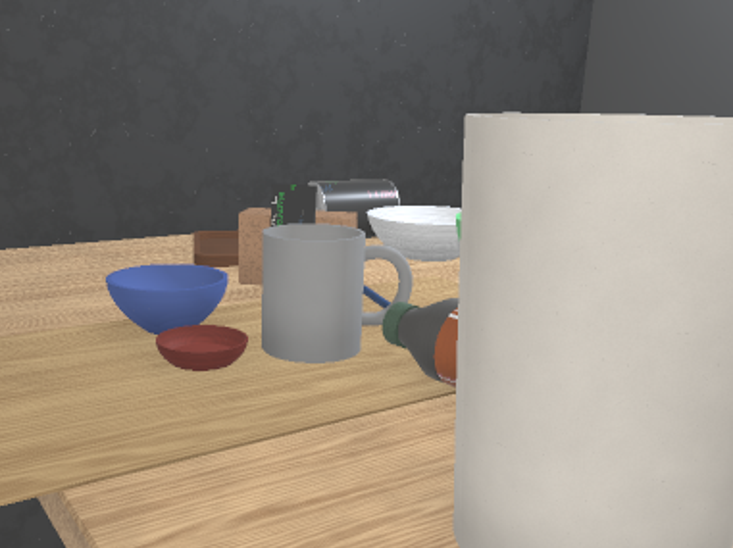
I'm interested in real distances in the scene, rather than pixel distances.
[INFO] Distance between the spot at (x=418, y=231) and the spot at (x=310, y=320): 0.346 metres
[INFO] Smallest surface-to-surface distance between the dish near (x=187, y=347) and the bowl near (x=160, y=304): 0.013 metres
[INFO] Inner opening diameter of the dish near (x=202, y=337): 0.060 metres
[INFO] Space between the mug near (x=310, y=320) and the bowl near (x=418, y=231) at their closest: 0.272 metres
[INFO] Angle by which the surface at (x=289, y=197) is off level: 79 degrees
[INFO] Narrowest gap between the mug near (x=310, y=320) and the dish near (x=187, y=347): 0.015 metres
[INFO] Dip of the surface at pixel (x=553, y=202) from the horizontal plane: 88 degrees
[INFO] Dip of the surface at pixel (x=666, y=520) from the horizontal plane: 87 degrees
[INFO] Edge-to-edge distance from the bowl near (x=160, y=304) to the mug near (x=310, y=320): 0.035 metres
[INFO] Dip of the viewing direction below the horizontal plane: 13 degrees
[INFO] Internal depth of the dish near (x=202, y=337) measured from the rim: 0.012 metres
